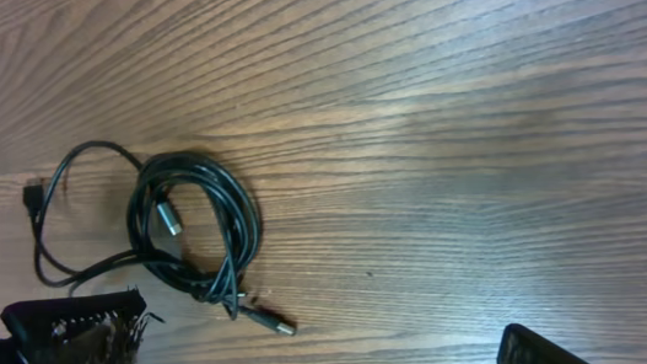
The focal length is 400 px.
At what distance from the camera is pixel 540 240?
227 mm

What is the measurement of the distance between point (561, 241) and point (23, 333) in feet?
0.975

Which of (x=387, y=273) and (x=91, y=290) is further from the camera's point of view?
(x=91, y=290)

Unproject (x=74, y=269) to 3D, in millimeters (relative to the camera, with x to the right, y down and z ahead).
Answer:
(-267, 94, 419)

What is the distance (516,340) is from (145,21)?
1.026 feet

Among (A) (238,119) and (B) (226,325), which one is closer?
(A) (238,119)

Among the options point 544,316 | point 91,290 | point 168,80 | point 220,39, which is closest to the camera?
point 544,316

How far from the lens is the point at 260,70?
0.269m

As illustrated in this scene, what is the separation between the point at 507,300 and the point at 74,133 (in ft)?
1.242

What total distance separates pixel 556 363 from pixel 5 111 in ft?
1.613

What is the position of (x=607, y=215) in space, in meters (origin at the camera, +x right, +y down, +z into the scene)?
(0.152, 0.018, 0.211)

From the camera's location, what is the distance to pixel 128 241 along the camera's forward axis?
37.2 cm

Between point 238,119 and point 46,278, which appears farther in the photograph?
point 46,278

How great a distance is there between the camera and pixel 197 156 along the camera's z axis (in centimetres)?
30.5

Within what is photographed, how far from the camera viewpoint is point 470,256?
24.6 centimetres

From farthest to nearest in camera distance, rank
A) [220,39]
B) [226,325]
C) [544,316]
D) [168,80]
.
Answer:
[226,325] > [168,80] > [220,39] > [544,316]

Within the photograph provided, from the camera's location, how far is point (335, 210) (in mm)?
275

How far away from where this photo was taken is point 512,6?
0.668 ft

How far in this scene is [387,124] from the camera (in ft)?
0.804

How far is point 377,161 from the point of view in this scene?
9.99 inches

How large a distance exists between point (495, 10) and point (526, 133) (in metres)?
0.066

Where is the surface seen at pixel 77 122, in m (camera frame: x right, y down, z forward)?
(-0.220, -0.053, 0.355)

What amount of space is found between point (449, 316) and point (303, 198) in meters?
0.127
